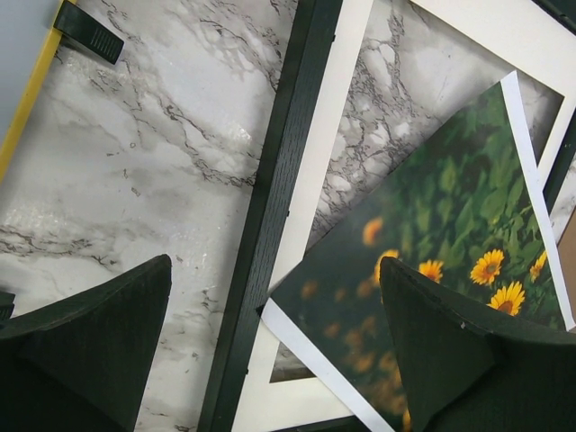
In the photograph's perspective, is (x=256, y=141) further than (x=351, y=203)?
No

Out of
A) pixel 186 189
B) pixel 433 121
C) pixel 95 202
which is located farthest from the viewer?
pixel 433 121

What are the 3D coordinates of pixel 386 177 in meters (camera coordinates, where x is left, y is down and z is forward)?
(-0.081, -0.036, 0.300)

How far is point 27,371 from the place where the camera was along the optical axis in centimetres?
6.8

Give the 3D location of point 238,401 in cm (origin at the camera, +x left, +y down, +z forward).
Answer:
(4.2, 14.5, 27.9)

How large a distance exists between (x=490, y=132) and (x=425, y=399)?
295 millimetres

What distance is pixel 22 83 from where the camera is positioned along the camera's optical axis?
157mm

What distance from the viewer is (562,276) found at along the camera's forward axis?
17.65 inches

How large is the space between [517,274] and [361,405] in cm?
23.1

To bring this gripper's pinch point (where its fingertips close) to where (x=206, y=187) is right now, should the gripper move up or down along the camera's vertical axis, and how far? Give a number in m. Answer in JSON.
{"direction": "up", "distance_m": 0.041}

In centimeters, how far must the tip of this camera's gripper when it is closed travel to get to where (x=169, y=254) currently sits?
11.7

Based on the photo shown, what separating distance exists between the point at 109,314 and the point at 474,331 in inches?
3.64

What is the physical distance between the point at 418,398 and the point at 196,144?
0.19m

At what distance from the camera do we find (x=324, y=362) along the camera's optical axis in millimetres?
306

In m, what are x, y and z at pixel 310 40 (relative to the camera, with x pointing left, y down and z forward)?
(-0.012, -0.110, 0.214)

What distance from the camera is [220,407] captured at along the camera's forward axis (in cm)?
26.4

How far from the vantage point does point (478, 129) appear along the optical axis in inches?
12.32

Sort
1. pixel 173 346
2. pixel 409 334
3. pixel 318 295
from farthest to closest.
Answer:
pixel 318 295 → pixel 173 346 → pixel 409 334

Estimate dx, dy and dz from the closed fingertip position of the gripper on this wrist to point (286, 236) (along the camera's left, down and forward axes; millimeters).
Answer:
(-4, -7, 105)

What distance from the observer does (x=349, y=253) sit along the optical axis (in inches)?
11.38

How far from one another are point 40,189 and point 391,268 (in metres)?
0.19

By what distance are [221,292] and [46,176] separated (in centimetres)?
13.5

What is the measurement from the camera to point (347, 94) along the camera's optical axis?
0.26 meters

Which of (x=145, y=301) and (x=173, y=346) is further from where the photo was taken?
(x=173, y=346)

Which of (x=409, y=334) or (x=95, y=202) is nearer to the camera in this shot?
(x=409, y=334)

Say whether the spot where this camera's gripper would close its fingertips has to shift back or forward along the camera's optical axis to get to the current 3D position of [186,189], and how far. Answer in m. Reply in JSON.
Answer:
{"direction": "forward", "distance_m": 0.082}

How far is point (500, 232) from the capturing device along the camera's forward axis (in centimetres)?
36.5
